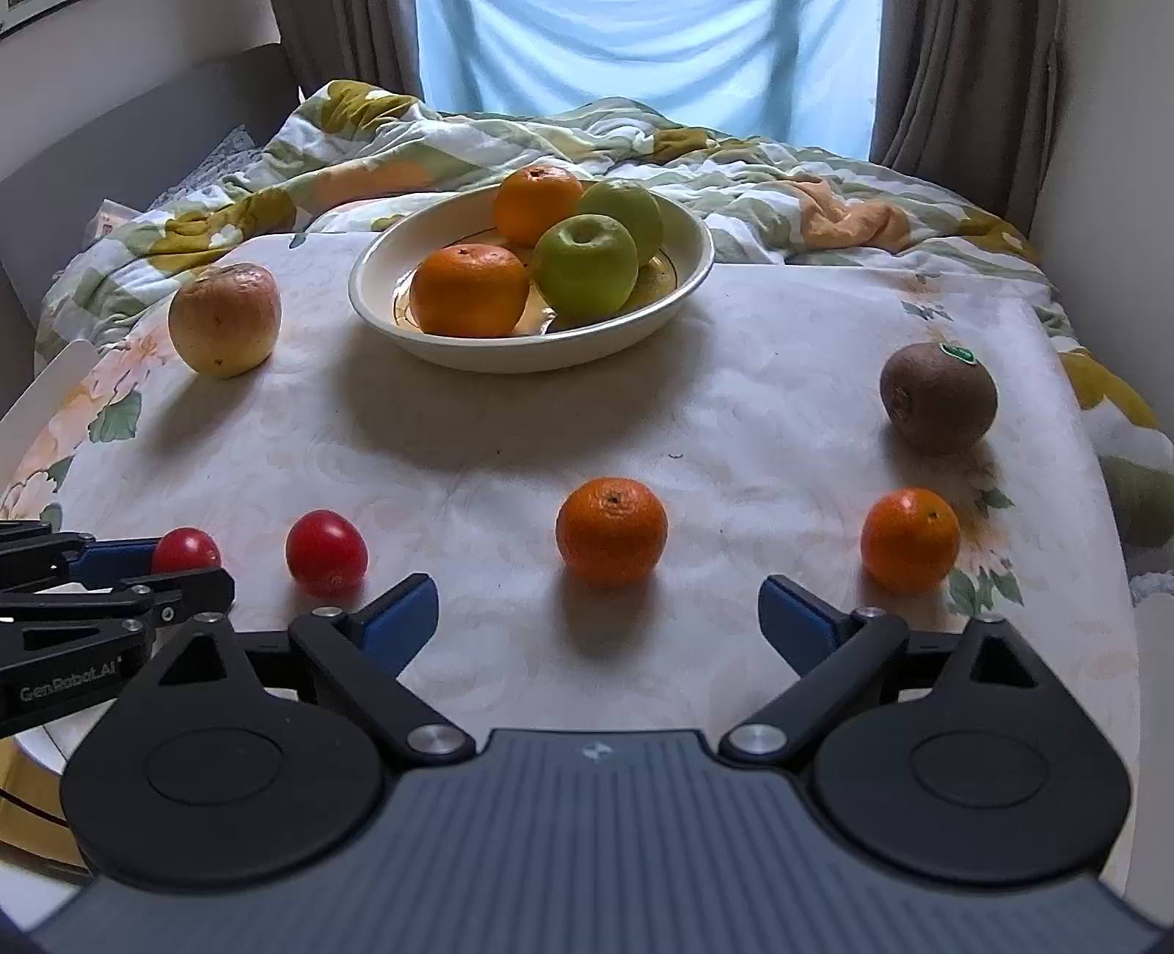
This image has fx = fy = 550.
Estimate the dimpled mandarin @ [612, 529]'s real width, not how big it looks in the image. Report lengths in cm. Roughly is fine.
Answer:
The dimpled mandarin @ [612, 529]: about 4 centimetres.
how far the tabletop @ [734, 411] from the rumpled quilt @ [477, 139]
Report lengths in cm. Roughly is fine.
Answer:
Roughly 87 centimetres in a straight line.
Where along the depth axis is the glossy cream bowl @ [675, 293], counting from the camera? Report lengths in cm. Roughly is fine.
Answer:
Looks like 24 centimetres.
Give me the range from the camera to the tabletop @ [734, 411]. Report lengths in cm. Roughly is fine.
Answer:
That's 23 centimetres.
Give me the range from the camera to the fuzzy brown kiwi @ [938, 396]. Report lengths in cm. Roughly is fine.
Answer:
Roughly 19 centimetres from the viewpoint.
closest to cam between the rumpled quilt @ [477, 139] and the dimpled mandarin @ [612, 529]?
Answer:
That would be the dimpled mandarin.
